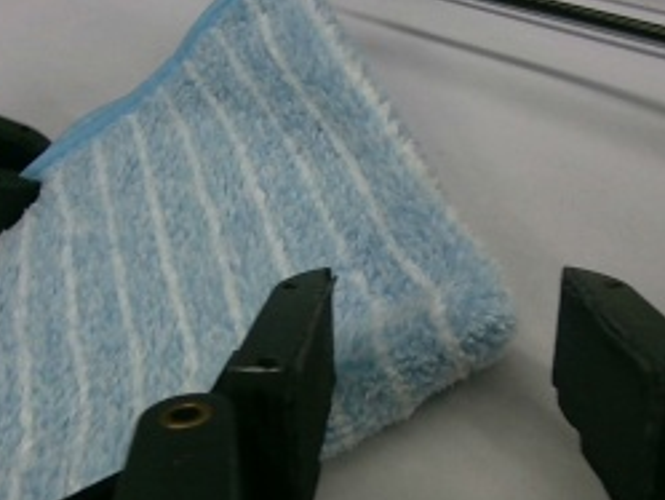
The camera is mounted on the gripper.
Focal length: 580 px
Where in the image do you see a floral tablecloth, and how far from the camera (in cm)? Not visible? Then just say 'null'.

null

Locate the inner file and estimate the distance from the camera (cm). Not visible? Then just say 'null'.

null

From the camera, how far is the point at x=583, y=266 in cm? A rough figure will do. Digits only.

14

Estimate how far from the lens the towel at x=204, y=223 is. Report lengths in cm. A rough figure will do. Digits only. Not visible? Then just say 'null'.

17

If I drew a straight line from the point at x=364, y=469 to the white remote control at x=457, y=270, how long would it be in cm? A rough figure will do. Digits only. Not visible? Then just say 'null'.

null

